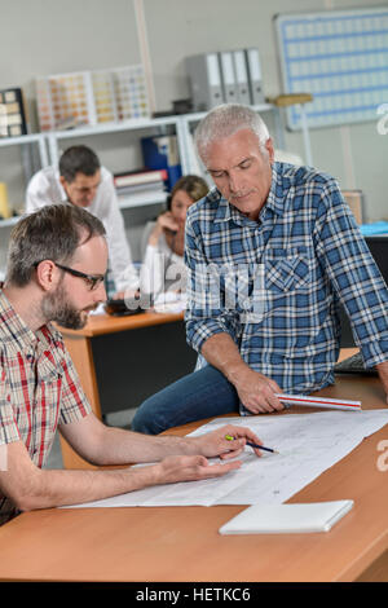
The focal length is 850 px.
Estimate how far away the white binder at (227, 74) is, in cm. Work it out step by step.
Edges: (225, 52), (231, 103)
Real size ≈ 36.5 cm
Size in the image = √((231 − 225)² + (103 − 52)²) = 51 px
Distance from the camera = focal length × real size ÷ size in the image = 850 × 36.5 ÷ 51 = 608.3 cm
